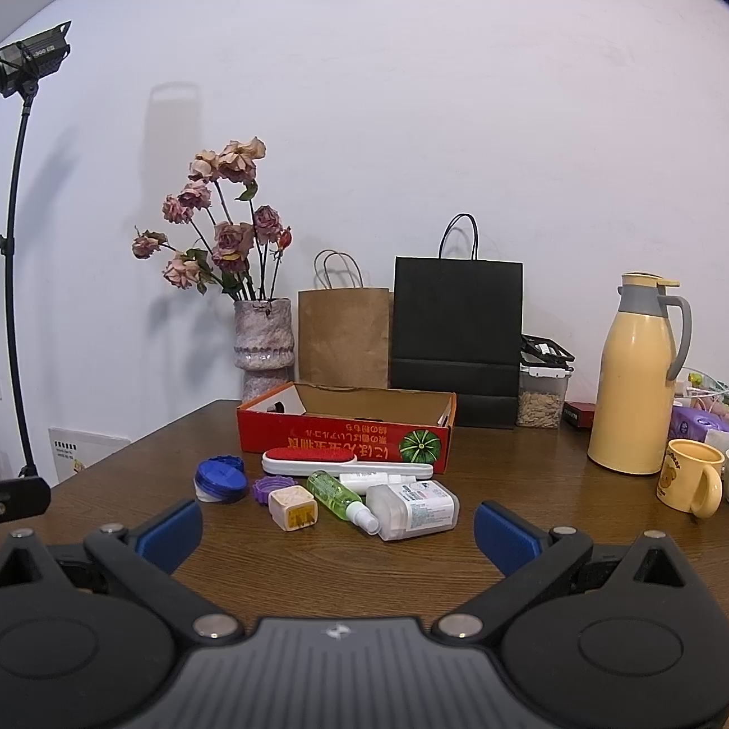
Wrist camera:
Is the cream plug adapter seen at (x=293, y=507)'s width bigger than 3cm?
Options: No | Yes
Yes

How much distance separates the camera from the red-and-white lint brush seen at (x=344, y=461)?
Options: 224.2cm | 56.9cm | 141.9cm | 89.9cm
56.9cm

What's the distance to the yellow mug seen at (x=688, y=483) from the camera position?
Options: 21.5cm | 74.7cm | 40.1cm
40.1cm

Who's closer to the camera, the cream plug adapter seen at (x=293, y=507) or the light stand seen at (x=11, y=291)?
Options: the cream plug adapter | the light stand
the cream plug adapter

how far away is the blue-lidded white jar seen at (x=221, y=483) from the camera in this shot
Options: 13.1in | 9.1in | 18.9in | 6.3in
18.9in

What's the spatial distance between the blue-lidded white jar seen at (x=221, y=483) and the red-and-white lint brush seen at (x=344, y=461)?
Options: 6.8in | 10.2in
6.8in

